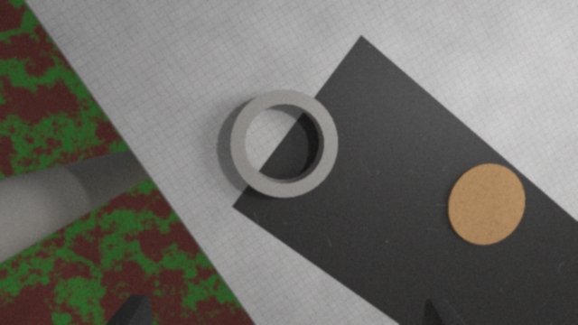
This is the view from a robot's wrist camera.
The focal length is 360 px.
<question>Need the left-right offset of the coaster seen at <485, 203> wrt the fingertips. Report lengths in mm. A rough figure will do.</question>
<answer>Right: 216 mm</answer>
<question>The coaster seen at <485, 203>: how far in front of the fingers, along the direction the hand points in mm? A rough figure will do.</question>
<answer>Around 250 mm</answer>
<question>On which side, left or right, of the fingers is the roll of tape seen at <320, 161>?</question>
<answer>Right</answer>
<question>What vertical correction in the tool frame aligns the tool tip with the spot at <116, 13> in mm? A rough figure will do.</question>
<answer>Up: 121 mm</answer>
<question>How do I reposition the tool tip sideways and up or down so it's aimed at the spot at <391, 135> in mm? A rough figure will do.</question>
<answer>Right: 107 mm, up: 2 mm</answer>
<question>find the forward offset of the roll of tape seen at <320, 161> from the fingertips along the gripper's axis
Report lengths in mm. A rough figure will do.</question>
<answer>Around 219 mm</answer>
